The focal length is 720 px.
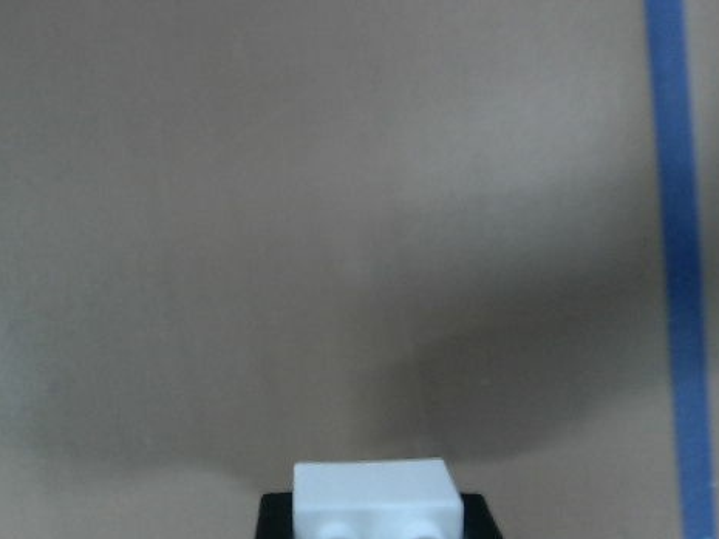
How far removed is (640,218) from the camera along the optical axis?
0.647 feet

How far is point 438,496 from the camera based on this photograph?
0.145 meters

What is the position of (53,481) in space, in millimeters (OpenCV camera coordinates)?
(-86, 60, 197)

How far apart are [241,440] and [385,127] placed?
0.314 feet

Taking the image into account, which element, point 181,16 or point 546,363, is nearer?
point 181,16

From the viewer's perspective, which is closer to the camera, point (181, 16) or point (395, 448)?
point (181, 16)

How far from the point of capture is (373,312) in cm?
19.7

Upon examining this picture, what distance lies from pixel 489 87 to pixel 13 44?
0.122m

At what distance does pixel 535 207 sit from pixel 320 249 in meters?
0.059

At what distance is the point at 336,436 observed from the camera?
20.3 cm

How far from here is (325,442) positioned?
203mm

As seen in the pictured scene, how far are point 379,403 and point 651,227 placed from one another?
0.089 metres

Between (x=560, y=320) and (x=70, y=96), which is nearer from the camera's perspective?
(x=70, y=96)

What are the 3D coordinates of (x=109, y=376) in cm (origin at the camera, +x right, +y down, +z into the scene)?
(-6.9, 2.9, 19.3)

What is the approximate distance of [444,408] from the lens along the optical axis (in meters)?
0.204

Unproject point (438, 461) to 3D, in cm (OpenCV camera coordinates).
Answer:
(1.8, 4.3, 16.2)

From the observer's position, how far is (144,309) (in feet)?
0.626

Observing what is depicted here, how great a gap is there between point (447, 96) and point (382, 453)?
101 millimetres

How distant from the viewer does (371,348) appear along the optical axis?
19.9cm

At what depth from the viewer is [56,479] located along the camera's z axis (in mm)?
197

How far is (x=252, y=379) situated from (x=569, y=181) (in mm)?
102
